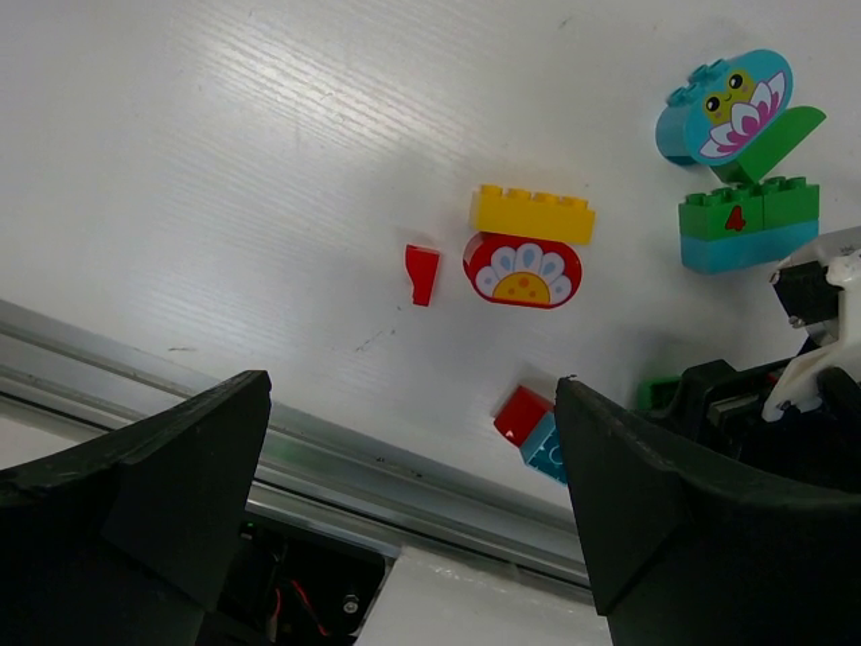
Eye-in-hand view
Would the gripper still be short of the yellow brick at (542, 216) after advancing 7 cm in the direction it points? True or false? true
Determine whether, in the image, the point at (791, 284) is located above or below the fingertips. In the image, the point at (791, 284) is above the fingertips.
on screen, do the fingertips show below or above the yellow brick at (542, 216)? The fingertips appear below the yellow brick at (542, 216) in the photo.
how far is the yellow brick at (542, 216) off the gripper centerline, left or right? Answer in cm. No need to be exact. It's 6 cm to the right.
